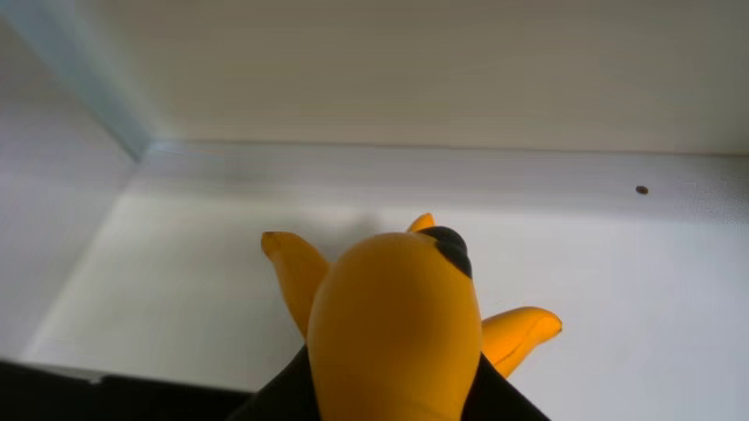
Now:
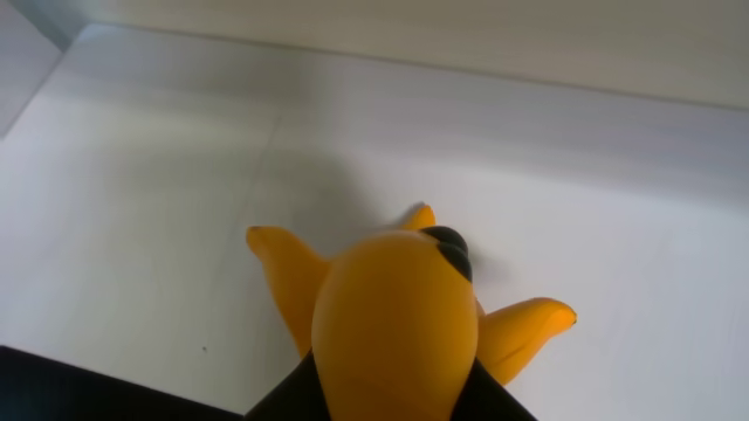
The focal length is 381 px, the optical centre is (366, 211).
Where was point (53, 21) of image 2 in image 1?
[128, 143]
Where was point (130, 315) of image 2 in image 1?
[212, 341]
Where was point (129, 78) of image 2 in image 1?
[188, 177]
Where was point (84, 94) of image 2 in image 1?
[155, 191]
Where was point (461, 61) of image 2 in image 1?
[424, 144]
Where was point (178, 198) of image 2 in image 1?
[237, 256]
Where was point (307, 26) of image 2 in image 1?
[316, 131]
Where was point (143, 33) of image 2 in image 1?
[194, 145]
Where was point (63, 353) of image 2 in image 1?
[164, 375]
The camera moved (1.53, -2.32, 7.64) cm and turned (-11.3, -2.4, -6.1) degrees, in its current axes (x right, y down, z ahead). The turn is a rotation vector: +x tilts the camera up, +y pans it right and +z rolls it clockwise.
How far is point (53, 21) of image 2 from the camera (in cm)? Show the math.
Match in image 1: (128, 143)
Lens distortion: small
Without the rotation = (128, 143) rotated by (11.3, 2.4, 6.1) degrees = (148, 39)
Disparity in x = 148 - 53 = 95 px
Pixels from centre = 148 - 366 = -218 px
Depth = (focal length * move right - pixels from centre * move ahead) / disparity = (381 * 1.53 - (-218) * 7.64) / 95 = (582.93 - (-1665.52)) / 95 = 2248.45 / 95 = 23.7 cm
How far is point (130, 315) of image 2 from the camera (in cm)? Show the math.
Match in image 1: (212, 341)
Lens distortion: small
Without the rotation = (212, 341) rotated by (11.3, 2.4, 6.1) degrees = (228, 245)
Disparity in x = 228 - 130 = 98 px
Pixels from centre = 228 - 366 = -138 px
Depth = (focal length * move right - pixels from centre * move ahead) / disparity = (381 * 1.53 - (-138) * 7.64) / 98 = (582.93 - (-1054.32)) / 98 = 1637.25 / 98 = 16.7 cm
